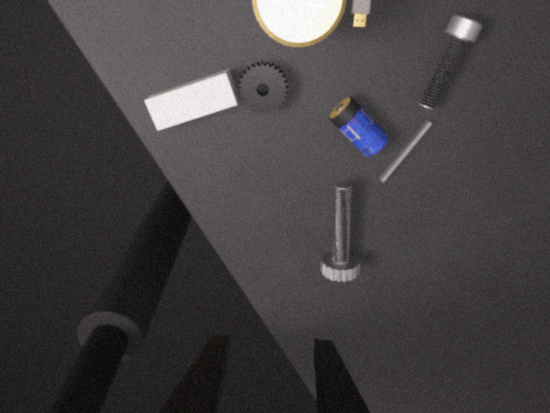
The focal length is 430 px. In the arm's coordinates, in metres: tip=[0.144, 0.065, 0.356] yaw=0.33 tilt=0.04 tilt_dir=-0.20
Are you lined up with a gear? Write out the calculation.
Gear: pixel (259, 97)
Going straight down, the gripper lands at: (274, 106)
Offset right in the image ~ -0.016 m
Offset up in the image ~ 0.009 m
Image right, in the arm's axes = (cos(yaw), sin(yaw)) = (cos(0.33), sin(0.33)) = (0.946, 0.324)
Image up, in the arm's axes = (-sin(yaw), cos(yaw)) = (-0.324, 0.946)
Move = offset right * image right + offset up * image up = -0.016 * (0.946, 0.324) + 0.009 * (-0.324, 0.946) = (-0.018, 0.003) m
Target = tip + move = (0.144, 0.065) + (-0.018, 0.003) = (0.126, 0.068) m
Length of the move = sqrt((-0.018)**2 + 0.003**2) = 0.018 m
Lined up (within 0.02 m)? 0.018 < 0.02, so yes
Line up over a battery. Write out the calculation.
Battery: pixel (358, 126)
Going straight down, the gripper lands at: (274, 106)
Offset right in the image ~ 0.089 m
Offset up in the image ~ -0.017 m
Image right, in the arm's axes = (cos(yaw), sin(yaw)) = (cos(0.33), sin(0.33)) = (0.946, 0.324)
Image up, in the arm's axes = (-sin(yaw), cos(yaw)) = (-0.324, 0.946)
Move = offset right * image right + offset up * image up = 0.089 * (0.946, 0.324) + (-0.017) * (-0.324, 0.946) = (0.090, 0.013) m
Target = tip + move = (0.144, 0.065) + (0.090, 0.013) = (0.234, 0.078) m
Length of the move = sqrt(0.090**2 + 0.013**2) = 0.091 m
Already lined up (within 0.02 m)? 0.091 >= 0.02, so no
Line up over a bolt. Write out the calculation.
Bolt: pixel (340, 256)
Going straight down, the gripper lands at: (274, 106)
Offset right in the image ~ 0.085 m
Offset up in the image ~ -0.177 m
Image right, in the arm's axes = (cos(yaw), sin(yaw)) = (cos(0.33), sin(0.33)) = (0.946, 0.324)
Image up, in the arm's axes = (-sin(yaw), cos(yaw)) = (-0.324, 0.946)
Move = offset right * image right + offset up * image up = 0.085 * (0.946, 0.324) + (-0.177) * (-0.324, 0.946) = (0.138, -0.140) m
Target = tip + move = (0.144, 0.065) + (0.138, -0.140) = (0.282, -0.075) m
Length of the move = sqrt(0.138**2 + (-0.140)**2) = 0.197 m
Already lined up (within 0.02 m)? 0.197 >= 0.02, so no
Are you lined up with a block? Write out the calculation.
Block: pixel (192, 100)
Going straight down, the gripper lands at: (274, 106)
Offset right in the image ~ -0.084 m
Offset up in the image ~ 0.005 m
Image right, in the arm's axes = (cos(yaw), sin(yaw)) = (cos(0.33), sin(0.33)) = (0.946, 0.324)
Image up, in the arm's axes = (-sin(yaw), cos(yaw)) = (-0.324, 0.946)
Move = offset right * image right + offset up * image up = -0.084 * (0.946, 0.324) + 0.005 * (-0.324, 0.946) = (-0.081, -0.022) m
Target = tip + move = (0.144, 0.065) + (-0.081, -0.022) = (0.063, 0.043) m
Length of the move = sqrt((-0.081)**2 + (-0.022)**2) = 0.084 m
Lined up (within 0.02 m)? 0.084 >= 0.02, so no
